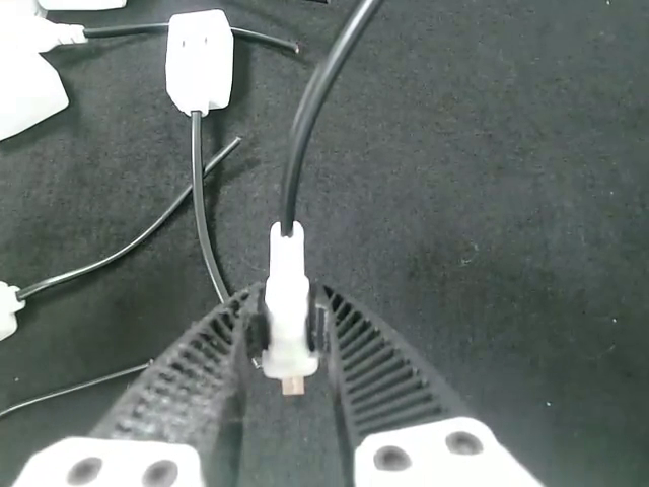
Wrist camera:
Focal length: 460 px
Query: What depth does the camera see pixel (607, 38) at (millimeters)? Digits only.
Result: 214
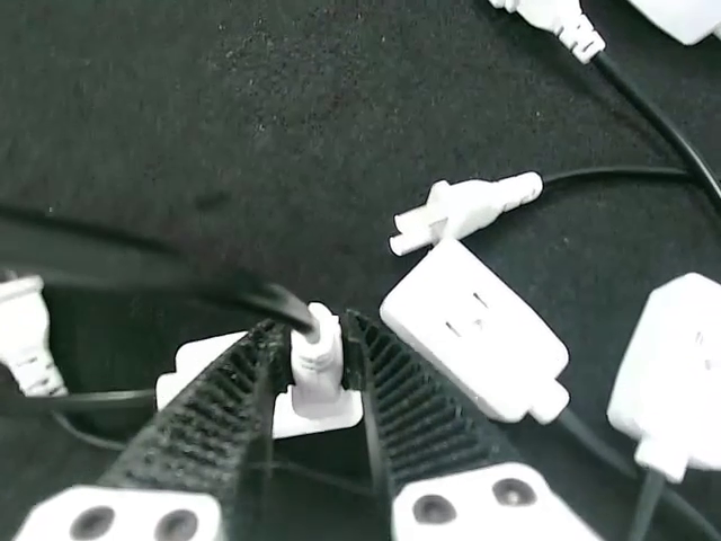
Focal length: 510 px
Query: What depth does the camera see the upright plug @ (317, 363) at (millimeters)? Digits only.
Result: 119
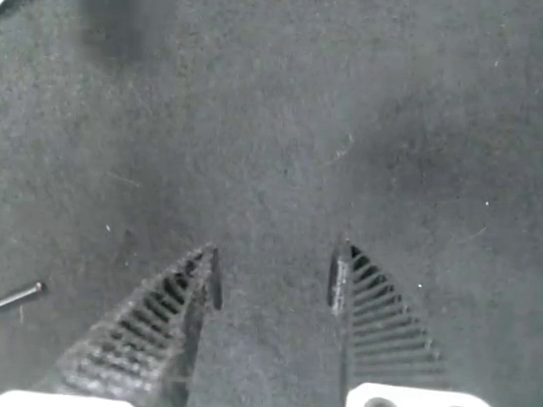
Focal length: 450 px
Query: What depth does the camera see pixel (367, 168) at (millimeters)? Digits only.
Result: 185
